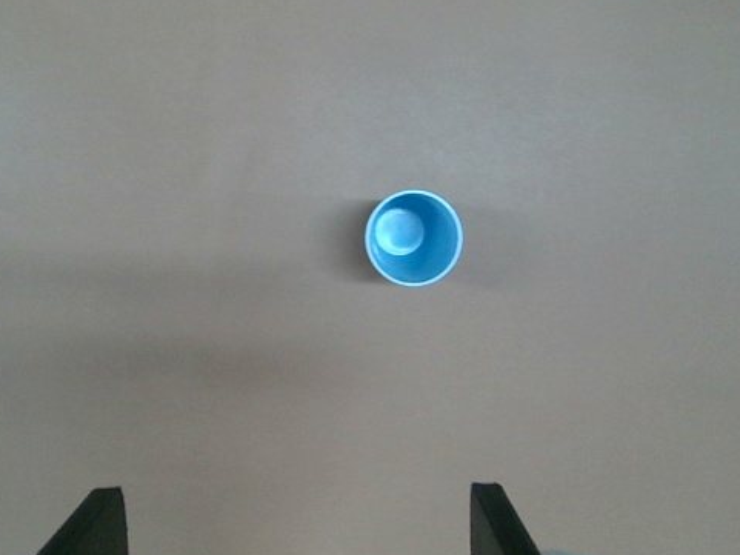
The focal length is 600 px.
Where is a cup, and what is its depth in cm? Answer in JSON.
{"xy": [414, 234], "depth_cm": 58.8}
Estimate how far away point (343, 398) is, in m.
0.615
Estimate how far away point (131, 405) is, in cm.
61.6
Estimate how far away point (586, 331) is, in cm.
60.5
